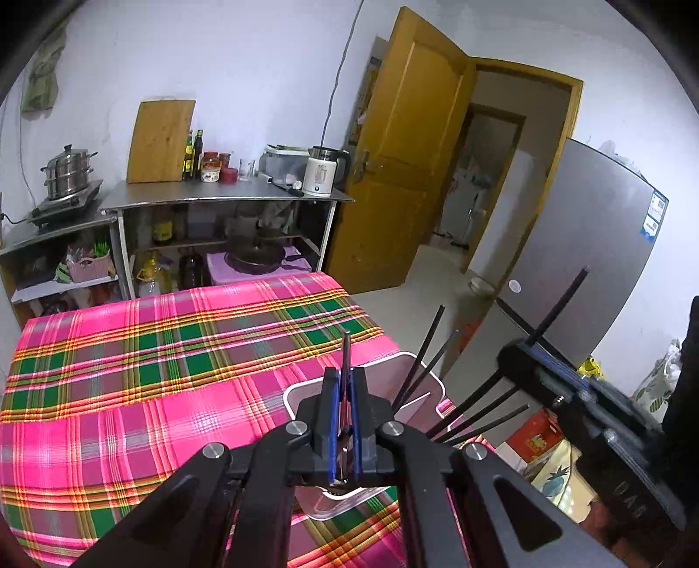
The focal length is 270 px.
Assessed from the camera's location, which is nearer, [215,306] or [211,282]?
[215,306]

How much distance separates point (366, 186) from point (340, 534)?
1523 millimetres

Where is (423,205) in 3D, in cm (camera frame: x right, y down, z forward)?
(56.1, -72.9, 180.5)

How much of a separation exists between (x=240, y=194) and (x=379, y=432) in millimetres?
1162

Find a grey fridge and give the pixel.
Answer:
(589, 244)

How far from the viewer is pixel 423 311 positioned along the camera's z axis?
6.672ft

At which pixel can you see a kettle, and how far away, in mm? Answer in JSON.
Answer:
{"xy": [321, 172], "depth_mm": 1133}

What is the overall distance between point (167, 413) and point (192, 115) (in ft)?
4.476

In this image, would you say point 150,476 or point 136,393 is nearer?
point 150,476

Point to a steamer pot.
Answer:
(68, 172)

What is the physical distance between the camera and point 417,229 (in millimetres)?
1935

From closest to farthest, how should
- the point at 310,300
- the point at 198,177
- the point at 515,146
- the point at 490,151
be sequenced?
the point at 310,300, the point at 198,177, the point at 515,146, the point at 490,151

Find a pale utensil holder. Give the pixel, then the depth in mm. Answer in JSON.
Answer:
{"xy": [393, 360], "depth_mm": 274}

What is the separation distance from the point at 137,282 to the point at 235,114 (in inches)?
39.98

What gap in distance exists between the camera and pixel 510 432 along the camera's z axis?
1.027 meters

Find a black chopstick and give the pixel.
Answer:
(561, 300)

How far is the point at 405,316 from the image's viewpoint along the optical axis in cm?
190.5

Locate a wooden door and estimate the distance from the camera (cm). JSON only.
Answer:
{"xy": [406, 174], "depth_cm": 152.7}

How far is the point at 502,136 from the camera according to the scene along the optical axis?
7.691 feet

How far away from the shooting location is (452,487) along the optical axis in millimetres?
63

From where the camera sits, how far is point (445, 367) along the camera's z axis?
1.555 metres

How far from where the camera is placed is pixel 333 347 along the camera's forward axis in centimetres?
45.9

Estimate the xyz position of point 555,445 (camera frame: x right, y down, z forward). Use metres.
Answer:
(1.017, 0.678, 0.870)
